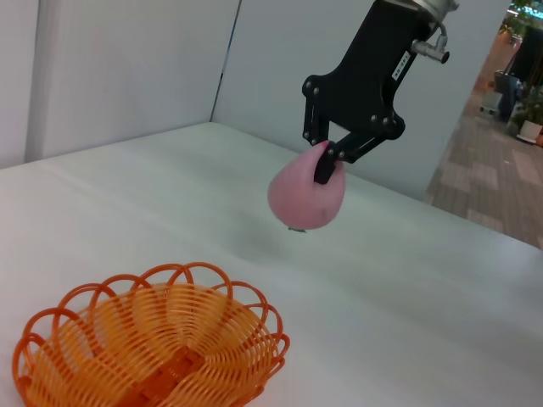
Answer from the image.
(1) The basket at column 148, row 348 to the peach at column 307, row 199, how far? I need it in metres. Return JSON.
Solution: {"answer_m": 0.173}
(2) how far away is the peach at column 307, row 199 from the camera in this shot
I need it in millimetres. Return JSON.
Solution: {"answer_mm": 423}
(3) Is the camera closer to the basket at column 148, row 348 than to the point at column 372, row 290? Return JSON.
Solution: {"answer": true}
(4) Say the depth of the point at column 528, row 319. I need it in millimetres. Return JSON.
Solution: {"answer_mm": 550}
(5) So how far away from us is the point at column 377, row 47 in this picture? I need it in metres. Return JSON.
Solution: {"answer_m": 0.366}
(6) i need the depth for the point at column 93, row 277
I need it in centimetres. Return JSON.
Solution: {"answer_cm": 40.1}
